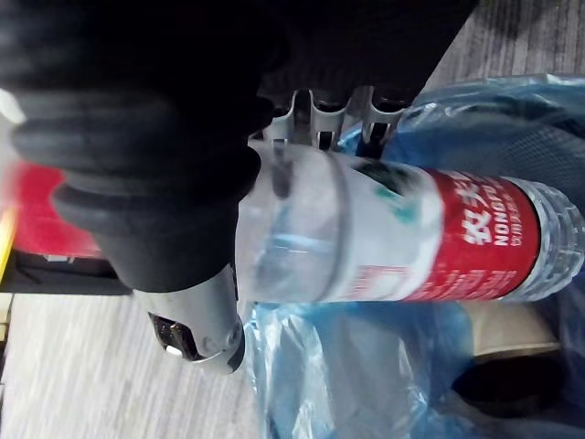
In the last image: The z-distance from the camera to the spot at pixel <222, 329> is 8.1 cm.
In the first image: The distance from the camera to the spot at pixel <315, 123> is 13.9 cm.
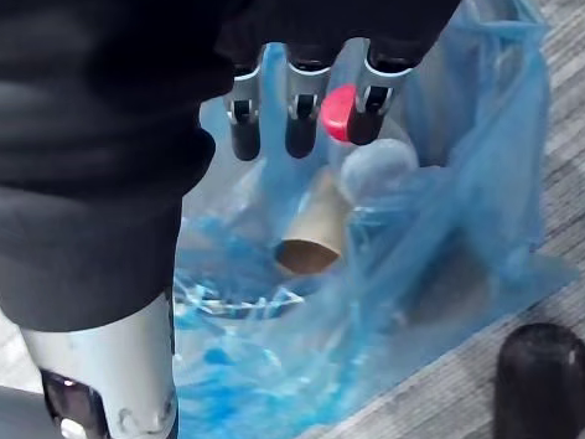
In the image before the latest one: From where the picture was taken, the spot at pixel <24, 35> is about 3.5 cm away.
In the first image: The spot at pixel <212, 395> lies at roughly 60.3 cm from the camera.
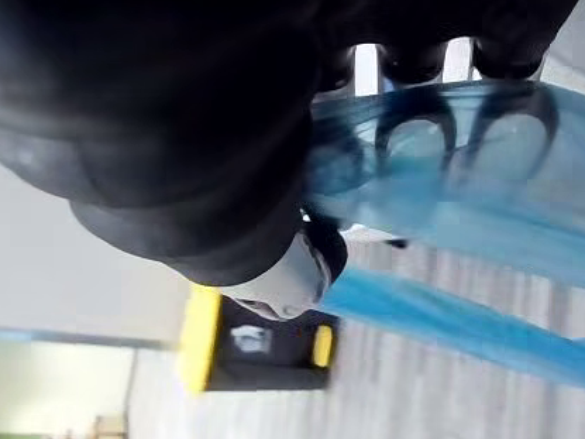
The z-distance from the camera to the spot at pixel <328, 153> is 9.4 cm.
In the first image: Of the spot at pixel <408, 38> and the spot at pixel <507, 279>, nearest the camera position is the spot at pixel <408, 38>.
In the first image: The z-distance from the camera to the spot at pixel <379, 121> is 12.0 cm.
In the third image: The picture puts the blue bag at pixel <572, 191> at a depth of 9.1 cm.
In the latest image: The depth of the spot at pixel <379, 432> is 98.7 cm.
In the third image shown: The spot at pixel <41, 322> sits 132.1 cm from the camera.
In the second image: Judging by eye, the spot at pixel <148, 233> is 6.1 cm from the camera.
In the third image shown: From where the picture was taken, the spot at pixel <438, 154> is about 9.4 cm away.
